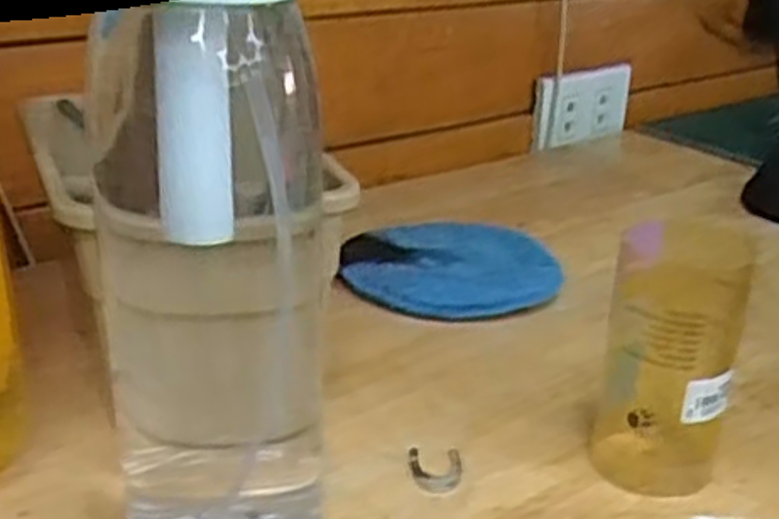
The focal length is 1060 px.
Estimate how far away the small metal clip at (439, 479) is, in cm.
41.7
